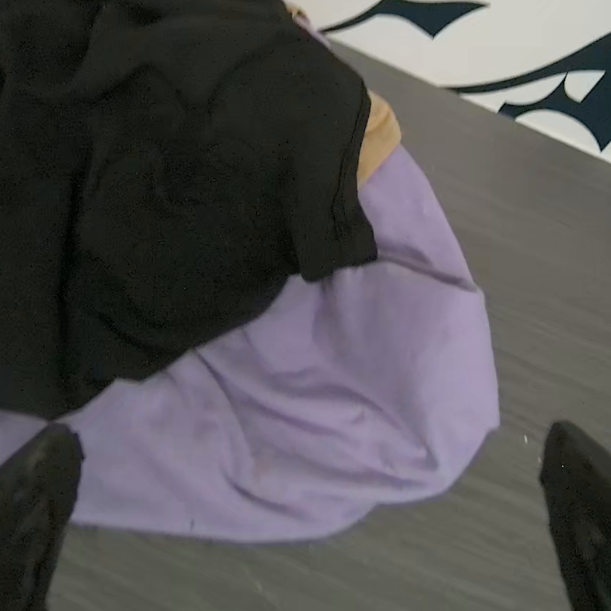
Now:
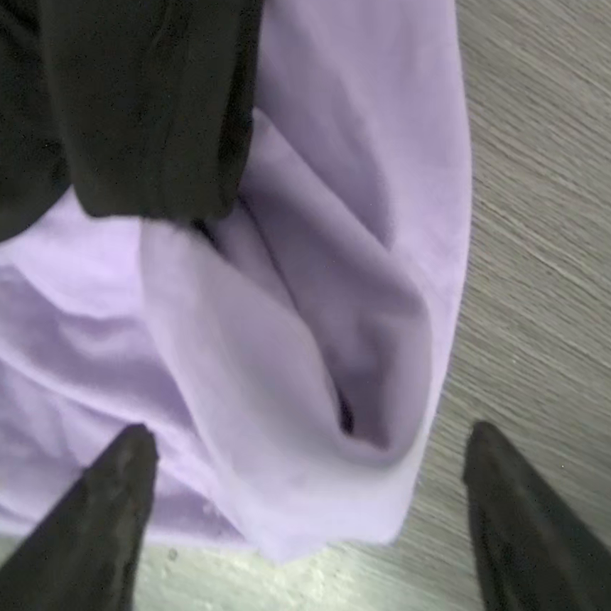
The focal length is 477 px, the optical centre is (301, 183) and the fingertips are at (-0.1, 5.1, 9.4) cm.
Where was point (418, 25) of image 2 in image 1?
[419, 196]
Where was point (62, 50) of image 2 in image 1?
[307, 200]
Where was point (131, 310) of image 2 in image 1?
[312, 363]
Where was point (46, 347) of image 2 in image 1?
[276, 383]
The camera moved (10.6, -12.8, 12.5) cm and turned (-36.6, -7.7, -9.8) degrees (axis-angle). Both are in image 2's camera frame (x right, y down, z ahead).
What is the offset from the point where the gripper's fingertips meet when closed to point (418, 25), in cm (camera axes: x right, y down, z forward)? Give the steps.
Match in image 1: (419, 196)
Lens distortion: small, but non-square pixels can throw off triangulation
Depth by eye ≈ 14.2 cm
Right of the camera ≈ 3.5 cm
Down from the camera ≈ -4.4 cm
From the fingertips = (right, down, depth) - fingertips = (3.5, -4.4, 14.2) - (-0.1, 5.1, 9.4) = (3.6, -9.5, 4.8) cm
Between the fingers? no
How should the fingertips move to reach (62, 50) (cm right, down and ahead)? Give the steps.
Match in image 1: (307, 200)
Lens distortion: small
With the camera's turn undone = (307, 200) rotated by (36.6, 7.7, 9.8) degrees = (409, -139)
Parallax in x = 409 - 62 = 347 px
Pixels from centre = 409 - 301 = 108 px
Depth = (focal length * move right - pixels from centre * move ahead) / parallax = (477 * 10.6 - 108 * 12.5) / 347 = (5056.2 - 1350) / 347 = 3706.2 / 347 = 10.7 cm
Right of the camera ≈ -5.4 cm
Down from the camera ≈ -2.8 cm
From the fingertips = (right, down, depth) - fingertips = (-5.4, -2.8, 10.7) - (-0.1, 5.1, 9.4) = (-5.3, -7.9, 1.3) cm
Between the fingers? no
